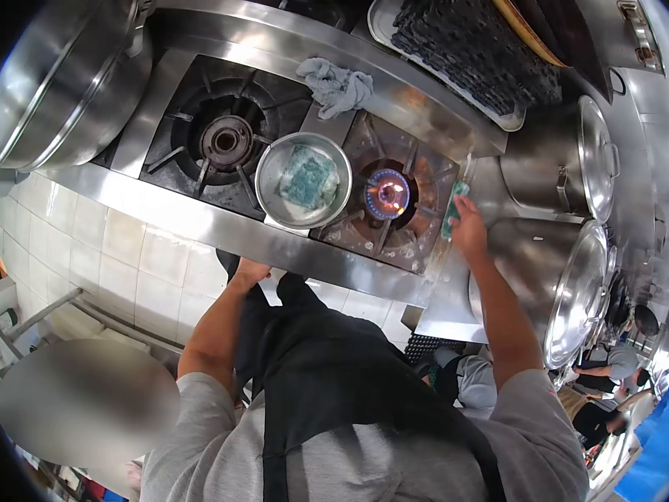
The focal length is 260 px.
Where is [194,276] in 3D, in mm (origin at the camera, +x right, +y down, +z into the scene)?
(-723, 133, 1177)

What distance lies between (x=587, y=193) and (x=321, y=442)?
68.8 centimetres

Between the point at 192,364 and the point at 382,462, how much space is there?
11.71 inches

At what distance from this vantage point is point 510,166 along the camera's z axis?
594 mm

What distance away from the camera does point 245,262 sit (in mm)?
593

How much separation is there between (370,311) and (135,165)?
131.9cm

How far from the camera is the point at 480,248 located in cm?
49.0

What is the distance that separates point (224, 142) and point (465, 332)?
0.865 m

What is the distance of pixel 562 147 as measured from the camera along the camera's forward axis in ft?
1.279

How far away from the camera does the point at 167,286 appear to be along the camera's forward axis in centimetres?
115.1

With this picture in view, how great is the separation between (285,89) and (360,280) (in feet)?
1.479

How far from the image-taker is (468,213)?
1.724ft

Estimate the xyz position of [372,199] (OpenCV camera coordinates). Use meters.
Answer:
(0.089, -0.121, 0.596)

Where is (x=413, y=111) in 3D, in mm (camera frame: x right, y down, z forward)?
(180, -326, 518)

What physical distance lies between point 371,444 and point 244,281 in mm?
429

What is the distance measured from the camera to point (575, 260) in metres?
0.360

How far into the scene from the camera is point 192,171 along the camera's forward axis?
1.440ft

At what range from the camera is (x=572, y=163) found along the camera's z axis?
0.378 meters
